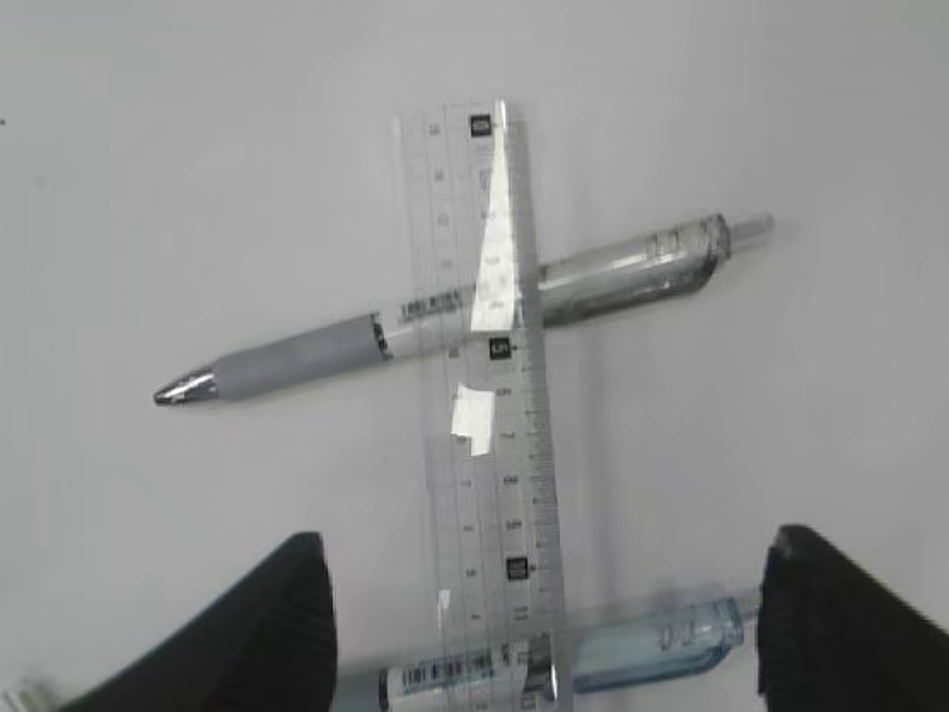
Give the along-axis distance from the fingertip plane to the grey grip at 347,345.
~3.2 inches
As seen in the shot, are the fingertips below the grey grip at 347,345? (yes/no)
yes
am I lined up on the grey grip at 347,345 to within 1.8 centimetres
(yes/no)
no
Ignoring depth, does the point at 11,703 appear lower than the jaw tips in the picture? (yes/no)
yes
